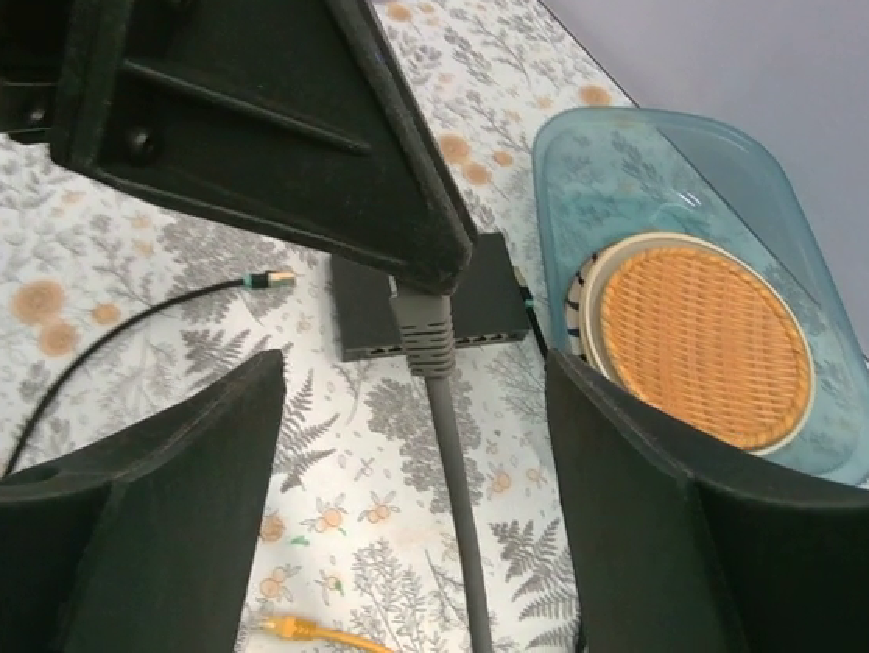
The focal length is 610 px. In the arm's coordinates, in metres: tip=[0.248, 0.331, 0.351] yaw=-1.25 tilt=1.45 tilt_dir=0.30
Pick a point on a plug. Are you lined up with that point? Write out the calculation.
Plug: pixel (421, 328)
Going straight down, the gripper lands at: (413, 365)
Gap right in the image ≈ 0.001 m
Gap up in the image ≈ 0.007 m
Image right, in the arm's axes = (cos(yaw), sin(yaw)) = (cos(-1.25), sin(-1.25)) = (0.315, -0.949)
Image up, in the arm's axes = (-sin(yaw), cos(yaw)) = (0.949, 0.315)
Move = gap right * image right + gap up * image up = 0.001 * (0.315, -0.949) + 0.007 * (0.949, 0.315) = (0.007, 0.001) m
Target = tip + move = (0.248, 0.331) + (0.007, 0.001) = (0.255, 0.332) m
Length of the move = sqrt(0.007^2 + 0.001^2) = 0.007 m
Lined up (within 0.02 m)? 0.007 < 0.02, so yes
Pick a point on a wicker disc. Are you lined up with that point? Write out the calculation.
Wicker disc: pixel (700, 343)
Going straight down, the gripper lands at: (413, 365)
Gap right in the image ≈ 0.272 m
Gap up in the image ≈ 0.173 m
Image right, in the arm's axes = (cos(yaw), sin(yaw)) = (cos(-1.25), sin(-1.25)) = (0.315, -0.949)
Image up, in the arm's axes = (-sin(yaw), cos(yaw)) = (0.949, 0.315)
Move = gap right * image right + gap up * image up = 0.272 * (0.315, -0.949) + 0.173 * (0.949, 0.315) = (0.250, -0.204) m
Target = tip + move = (0.248, 0.331) + (0.250, -0.204) = (0.498, 0.127) m
Length of the move = sqrt(0.250^2 + (-0.204)^2) = 0.323 m
Lined up (within 0.02 m)? 0.323 >= 0.02, so no
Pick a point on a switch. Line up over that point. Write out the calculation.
Switch: pixel (494, 304)
Going straight down, the gripper lands at: (413, 365)
Gap right in the image ≈ 0.104 m
Gap up in the image ≈ 0.207 m
Image right, in the arm's axes = (cos(yaw), sin(yaw)) = (cos(-1.25), sin(-1.25)) = (0.315, -0.949)
Image up, in the arm's axes = (-sin(yaw), cos(yaw)) = (0.949, 0.315)
Move = gap right * image right + gap up * image up = 0.104 * (0.315, -0.949) + 0.207 * (0.949, 0.315) = (0.229, -0.033) m
Target = tip + move = (0.248, 0.331) + (0.229, -0.033) = (0.477, 0.298) m
Length of the move = sqrt(0.229^2 + (-0.033)^2) = 0.231 m
Lined up before moving (within 0.02 m)? 0.231 >= 0.02, so no
